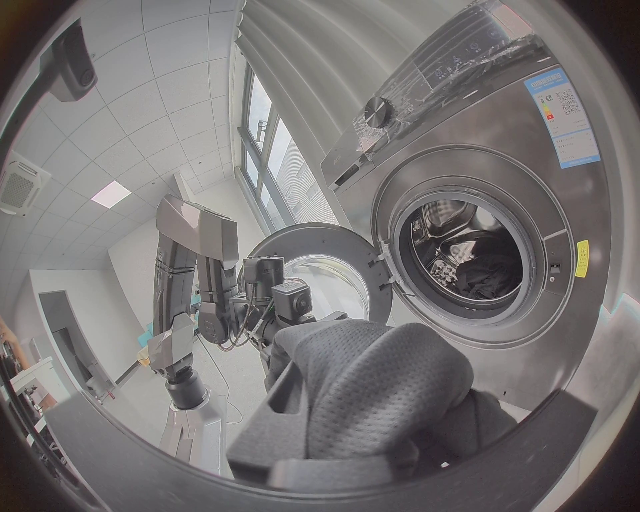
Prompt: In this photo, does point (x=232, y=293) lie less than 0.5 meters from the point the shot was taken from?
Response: Yes.

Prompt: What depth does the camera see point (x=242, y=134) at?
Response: 2.41 meters.

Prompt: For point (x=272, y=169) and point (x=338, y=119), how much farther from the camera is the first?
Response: 1.78 meters.

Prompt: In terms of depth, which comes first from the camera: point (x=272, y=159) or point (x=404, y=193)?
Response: Point (x=404, y=193).

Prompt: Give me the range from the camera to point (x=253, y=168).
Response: 3.14 meters.

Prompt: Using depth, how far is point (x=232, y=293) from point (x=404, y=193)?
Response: 0.36 meters.

